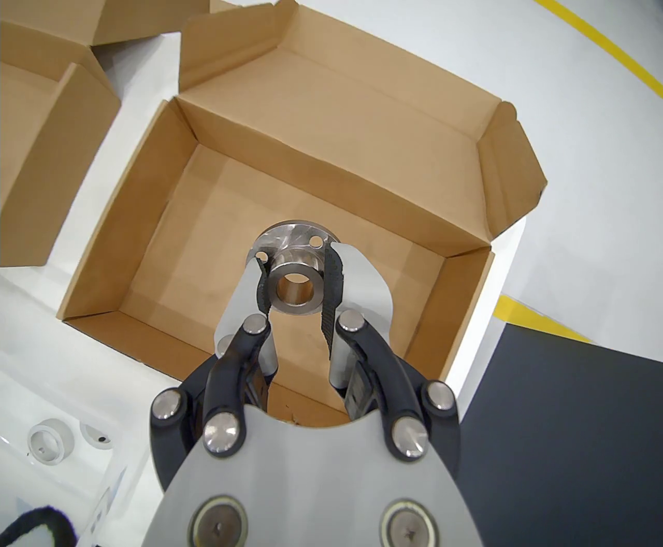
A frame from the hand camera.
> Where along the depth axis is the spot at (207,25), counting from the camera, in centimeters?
The spot at (207,25) sits about 20.8 centimeters away.
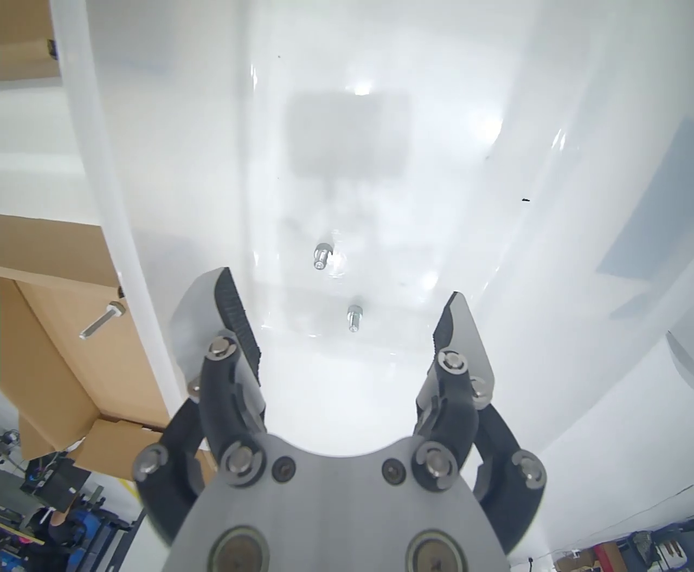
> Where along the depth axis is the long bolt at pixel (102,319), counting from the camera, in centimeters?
The long bolt at pixel (102,319) sits about 22.0 centimeters away.
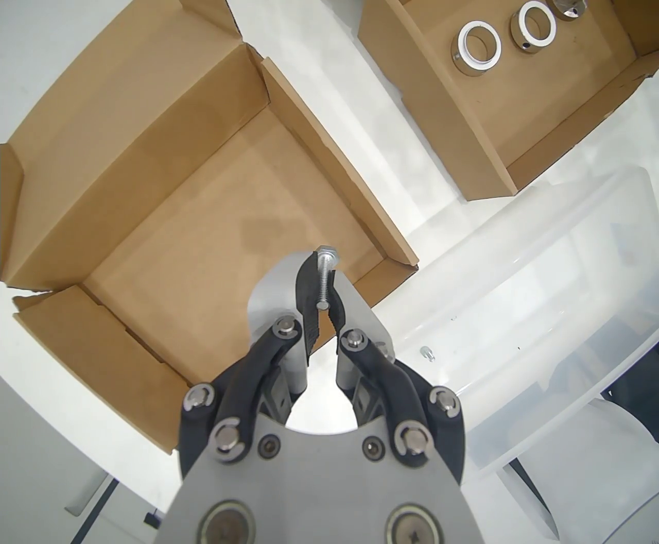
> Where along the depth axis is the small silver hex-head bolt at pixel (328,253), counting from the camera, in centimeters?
The small silver hex-head bolt at pixel (328,253) sits about 13.6 centimeters away.
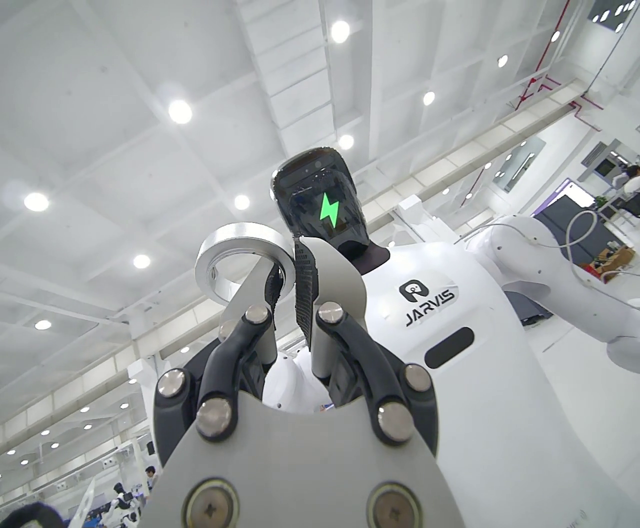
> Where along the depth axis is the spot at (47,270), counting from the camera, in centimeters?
The spot at (47,270) sits about 306.6 centimeters away.
